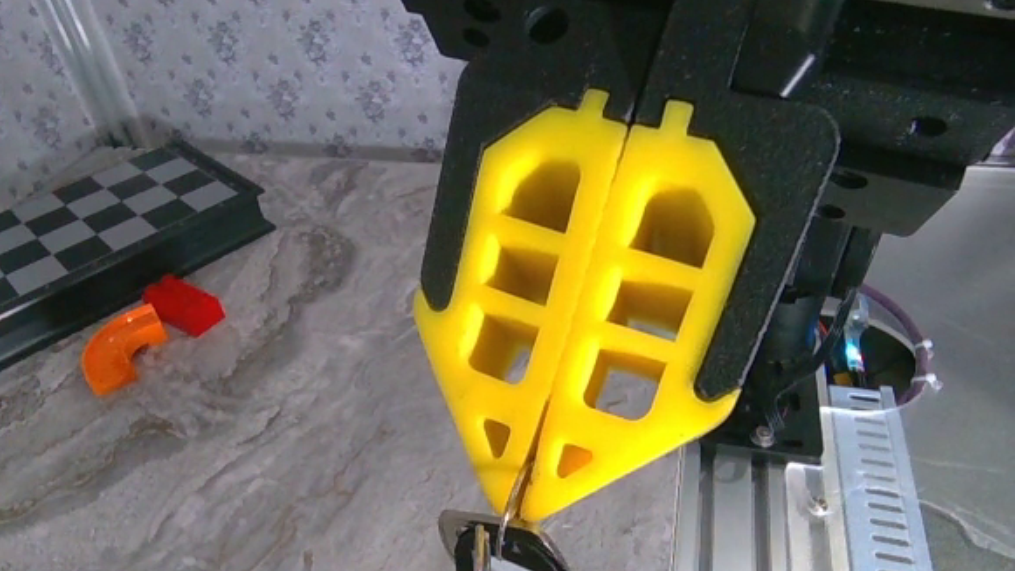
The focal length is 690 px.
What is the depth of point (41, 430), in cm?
48.4
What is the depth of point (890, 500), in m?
0.384
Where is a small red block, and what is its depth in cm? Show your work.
Location: (182, 306)
Edge pixels: (172, 326), (193, 287)
Apparent size = √((193 − 172)² + (326 − 287)²) = 44 px
True size ≈ 3.5 cm
Depth = focal length × true size ÷ apparent size = 690 × 3.5 ÷ 44 = 54.9 cm
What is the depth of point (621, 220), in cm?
9.6
